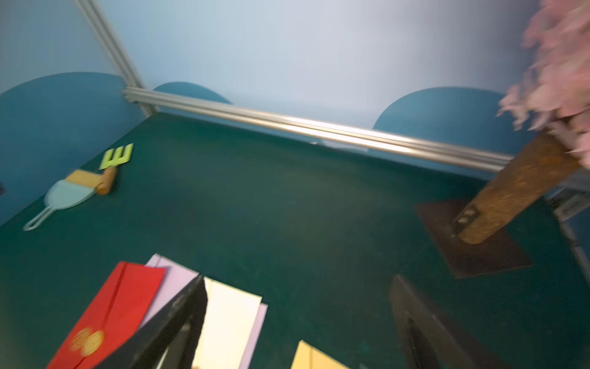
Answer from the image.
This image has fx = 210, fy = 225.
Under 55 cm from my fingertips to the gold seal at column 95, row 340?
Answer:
yes
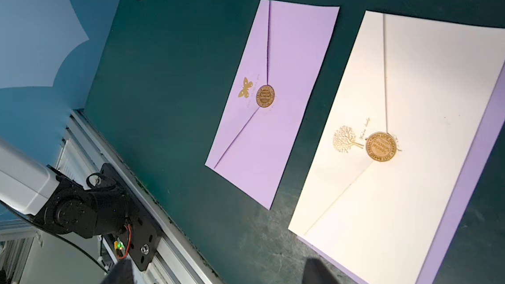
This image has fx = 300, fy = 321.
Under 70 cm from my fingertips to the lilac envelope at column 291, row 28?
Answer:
yes
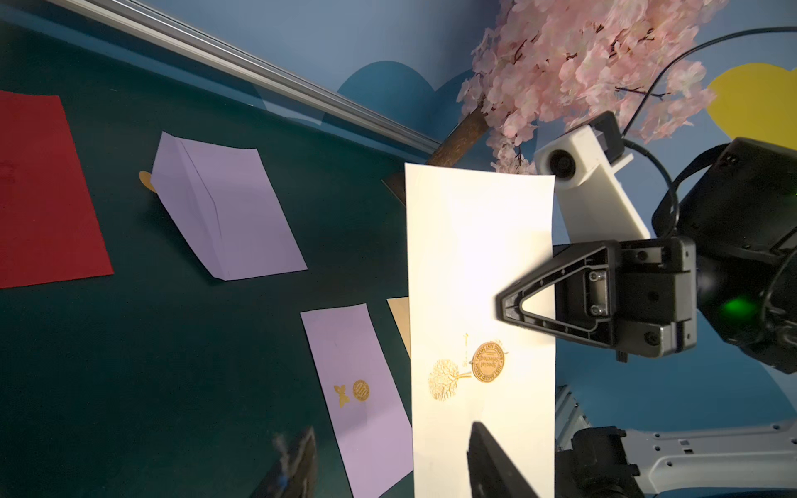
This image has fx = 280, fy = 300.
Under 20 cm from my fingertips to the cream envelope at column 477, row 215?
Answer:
yes
